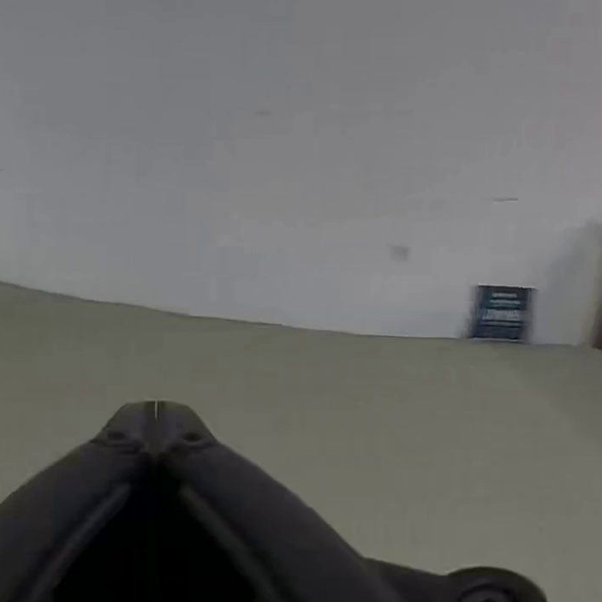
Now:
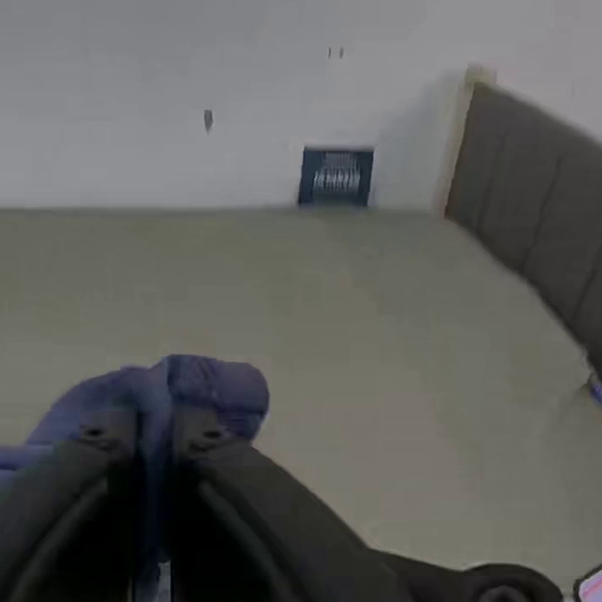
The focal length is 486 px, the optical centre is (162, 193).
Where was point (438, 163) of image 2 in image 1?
[580, 302]
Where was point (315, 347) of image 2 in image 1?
[525, 443]
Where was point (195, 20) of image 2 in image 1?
[397, 159]
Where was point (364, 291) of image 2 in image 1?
[547, 403]
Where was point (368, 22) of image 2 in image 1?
[533, 171]
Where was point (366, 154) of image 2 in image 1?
[527, 293]
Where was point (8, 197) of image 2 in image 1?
[196, 307]
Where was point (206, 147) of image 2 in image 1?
[392, 278]
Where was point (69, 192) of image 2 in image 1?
[258, 309]
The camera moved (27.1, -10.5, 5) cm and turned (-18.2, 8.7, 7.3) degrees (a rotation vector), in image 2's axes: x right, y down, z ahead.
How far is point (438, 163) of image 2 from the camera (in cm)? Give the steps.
Match in image 1: (580, 302)
Lens distortion: too large to triangulate
Depth by eye ≈ 107.9 cm
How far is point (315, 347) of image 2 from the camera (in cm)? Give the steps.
Match in image 1: (525, 443)
Lens distortion: too large to triangulate
Depth by eye ≈ 64.8 cm
